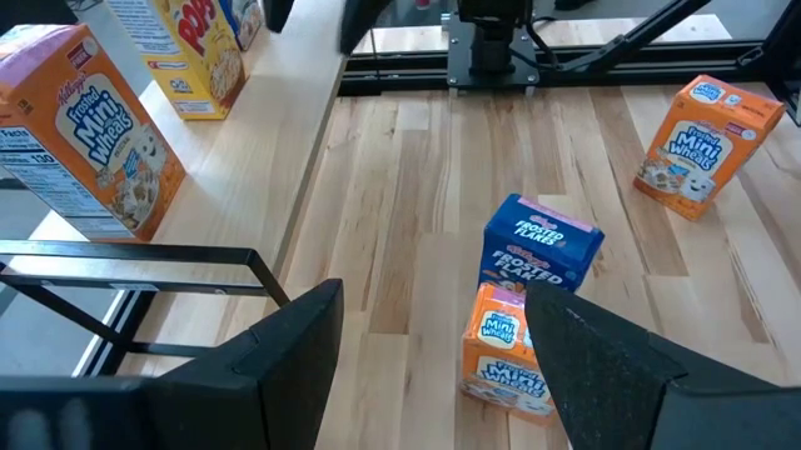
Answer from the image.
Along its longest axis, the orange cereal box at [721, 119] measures 127 mm.
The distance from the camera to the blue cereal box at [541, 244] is 278 mm.
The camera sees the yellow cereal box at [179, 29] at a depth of 299 mm.
